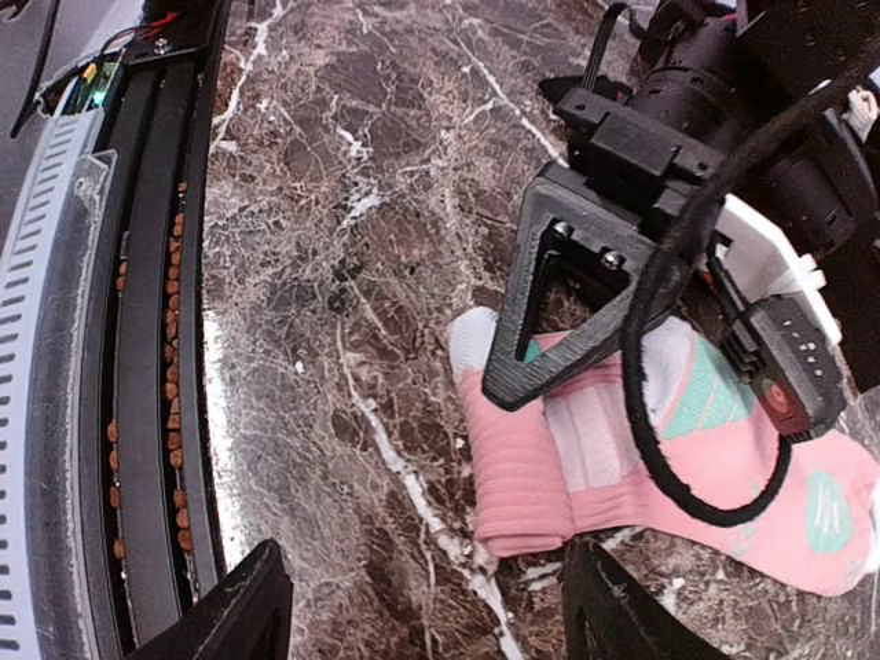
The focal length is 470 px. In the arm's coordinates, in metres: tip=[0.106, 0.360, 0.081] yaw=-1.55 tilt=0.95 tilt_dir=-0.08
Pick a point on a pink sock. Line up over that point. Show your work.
Pink sock: at (560, 473)
Where the gripper would land: (402, 568)
Offset right in the picture ~ 0.052 m
Offset up in the picture ~ 0.031 m
Picture right, in the arm's axes = (cos(yaw), sin(yaw)) = (cos(-1.55), sin(-1.55)) = (0.021, -1.000)
Picture up, in the arm's axes = (-sin(yaw), cos(yaw)) = (1.000, 0.021)
Move = offset right * picture right + offset up * picture up = 0.052 * (0.021, -1.000) + 0.031 * (1.000, 0.021) = (0.032, -0.051) m
Target = tip + move = (0.106, 0.360) + (0.032, -0.051) = (0.138, 0.309) m
Distance to move = sqrt(0.032**2 + (-0.051)**2) = 0.060 m
Already lined up (within 0.02 m)? 0.060 >= 0.02, so no
